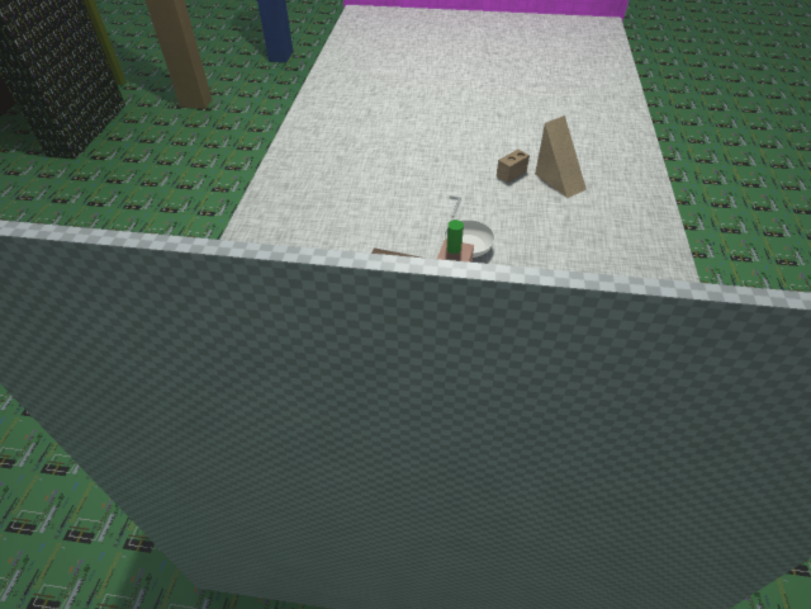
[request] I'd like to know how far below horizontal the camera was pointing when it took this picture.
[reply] 48 degrees
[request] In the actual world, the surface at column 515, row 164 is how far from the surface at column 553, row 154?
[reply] 98 millimetres
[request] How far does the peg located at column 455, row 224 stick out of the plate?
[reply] 67 millimetres
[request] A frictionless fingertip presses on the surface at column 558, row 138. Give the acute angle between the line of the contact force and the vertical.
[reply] 50 degrees
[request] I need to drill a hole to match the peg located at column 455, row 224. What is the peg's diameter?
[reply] 33 millimetres
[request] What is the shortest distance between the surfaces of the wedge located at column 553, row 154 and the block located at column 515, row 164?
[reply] 22 millimetres
